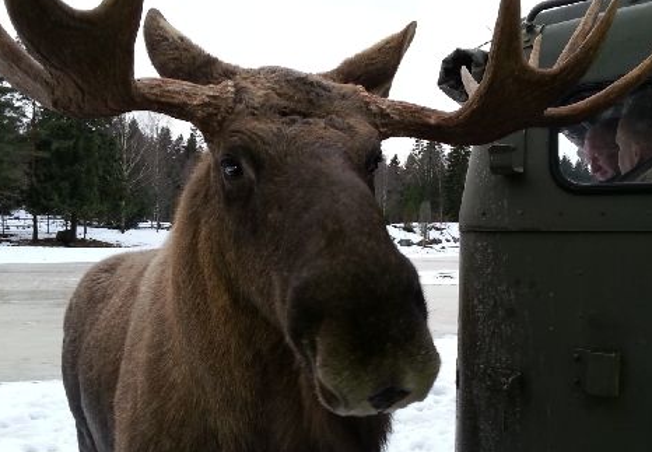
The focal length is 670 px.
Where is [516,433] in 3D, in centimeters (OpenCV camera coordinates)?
(85, 93, 292)

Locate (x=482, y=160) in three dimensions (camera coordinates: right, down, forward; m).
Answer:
(0.77, -0.32, 3.22)

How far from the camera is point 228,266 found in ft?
8.21

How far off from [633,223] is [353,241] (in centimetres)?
141

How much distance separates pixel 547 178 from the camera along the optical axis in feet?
9.72

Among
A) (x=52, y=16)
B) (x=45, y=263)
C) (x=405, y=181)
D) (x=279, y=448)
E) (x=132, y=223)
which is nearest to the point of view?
(x=52, y=16)

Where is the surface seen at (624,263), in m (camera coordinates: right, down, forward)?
(1.24, 0.16, 2.68)

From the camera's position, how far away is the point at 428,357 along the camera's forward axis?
181cm

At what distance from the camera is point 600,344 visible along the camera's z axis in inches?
107

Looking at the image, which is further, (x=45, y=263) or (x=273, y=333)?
(x=45, y=263)

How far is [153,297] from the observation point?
308 centimetres

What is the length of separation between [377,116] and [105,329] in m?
2.10

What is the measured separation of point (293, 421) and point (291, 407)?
0.05 m

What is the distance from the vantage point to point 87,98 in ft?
8.01

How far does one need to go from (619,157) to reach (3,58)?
8.56 feet

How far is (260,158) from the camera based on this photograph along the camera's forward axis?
7.43 feet

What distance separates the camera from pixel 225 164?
7.84ft

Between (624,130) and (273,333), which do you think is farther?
(624,130)

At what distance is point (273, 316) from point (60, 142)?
34.1 m

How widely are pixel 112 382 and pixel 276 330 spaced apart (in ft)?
4.63

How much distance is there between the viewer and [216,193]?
260cm

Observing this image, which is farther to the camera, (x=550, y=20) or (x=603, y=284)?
(x=550, y=20)

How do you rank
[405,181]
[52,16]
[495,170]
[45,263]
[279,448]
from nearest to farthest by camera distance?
[52,16], [279,448], [495,170], [45,263], [405,181]
